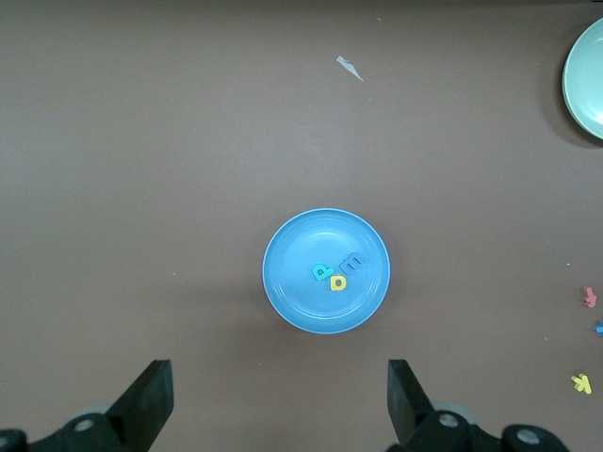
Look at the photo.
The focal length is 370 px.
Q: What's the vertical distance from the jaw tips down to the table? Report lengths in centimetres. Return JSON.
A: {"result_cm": 42.2}
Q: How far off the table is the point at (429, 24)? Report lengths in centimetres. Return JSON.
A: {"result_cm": 0.0}
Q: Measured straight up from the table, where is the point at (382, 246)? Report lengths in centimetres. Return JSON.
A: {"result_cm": 2.6}
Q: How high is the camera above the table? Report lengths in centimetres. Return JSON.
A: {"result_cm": 58.2}
